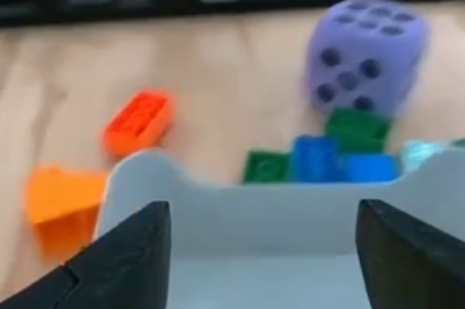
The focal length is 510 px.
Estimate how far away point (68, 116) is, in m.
0.430
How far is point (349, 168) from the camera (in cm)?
32.7
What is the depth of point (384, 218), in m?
0.092
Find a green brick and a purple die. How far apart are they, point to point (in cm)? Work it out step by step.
Green brick: at (267, 163), depth: about 34.6 cm
Purple die: at (369, 36), depth: about 37.3 cm
Offset in the image plane: about 12.1 cm
Depth offset = 37.3 - 34.6 = 2.7 cm
Straight-line distance = sqrt(offset in the image plane^2 + depth offset^2) = sqrt(12.1^2 + 2.7^2) = 12.4 cm
